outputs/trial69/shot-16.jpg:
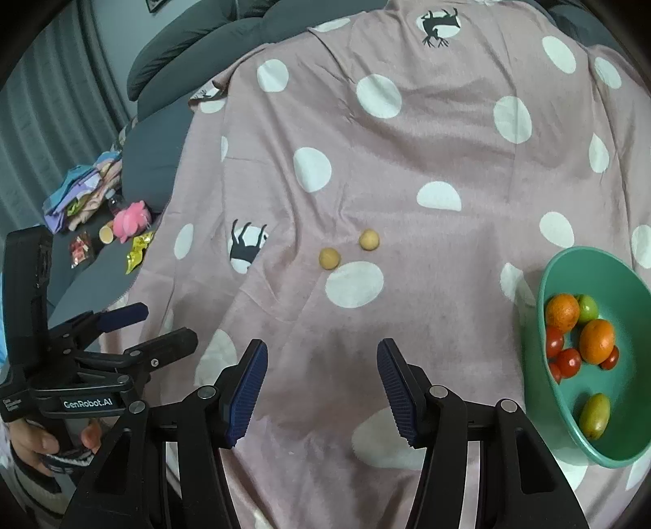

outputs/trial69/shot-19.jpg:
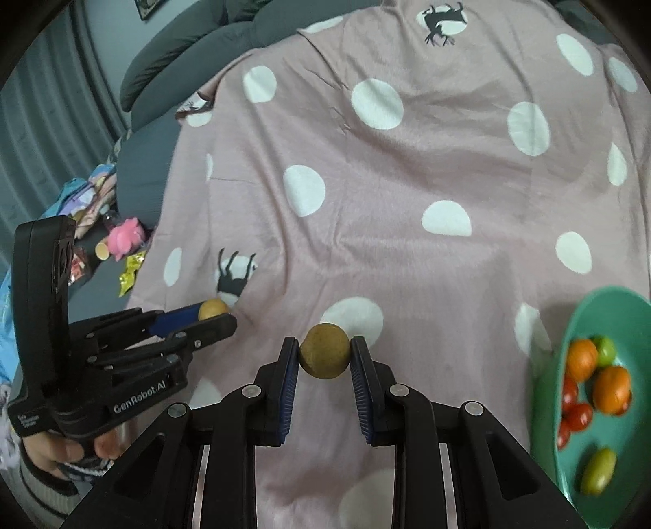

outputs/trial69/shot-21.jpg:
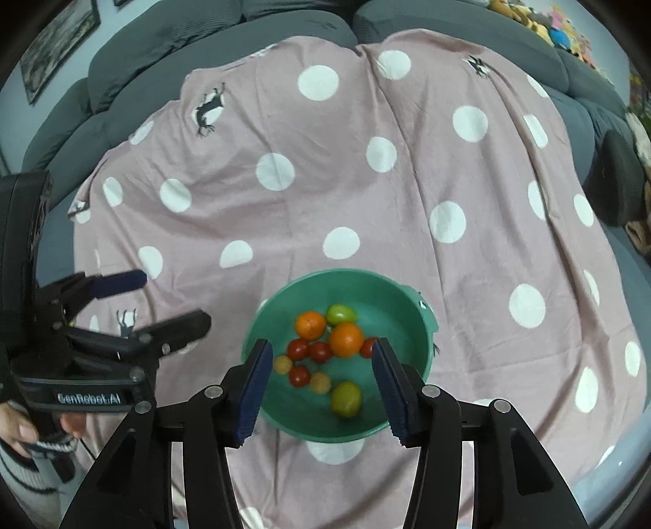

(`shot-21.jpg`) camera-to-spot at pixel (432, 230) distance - 0.395 m
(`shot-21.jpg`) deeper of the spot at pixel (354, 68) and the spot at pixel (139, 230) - the spot at pixel (139, 230)
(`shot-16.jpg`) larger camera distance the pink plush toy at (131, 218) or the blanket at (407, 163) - the pink plush toy
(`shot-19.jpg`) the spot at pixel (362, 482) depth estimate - 0.143 m
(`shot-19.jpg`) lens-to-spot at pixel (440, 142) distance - 0.249 m
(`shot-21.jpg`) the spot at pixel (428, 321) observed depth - 0.245 m
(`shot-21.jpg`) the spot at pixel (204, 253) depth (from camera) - 0.470 m
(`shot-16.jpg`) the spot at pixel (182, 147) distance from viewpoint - 0.458 m
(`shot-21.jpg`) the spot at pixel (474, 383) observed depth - 0.273 m
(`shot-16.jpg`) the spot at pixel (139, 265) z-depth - 0.465 m
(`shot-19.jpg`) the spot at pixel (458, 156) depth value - 0.251 m
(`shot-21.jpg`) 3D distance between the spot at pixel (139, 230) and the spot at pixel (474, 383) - 0.662 m
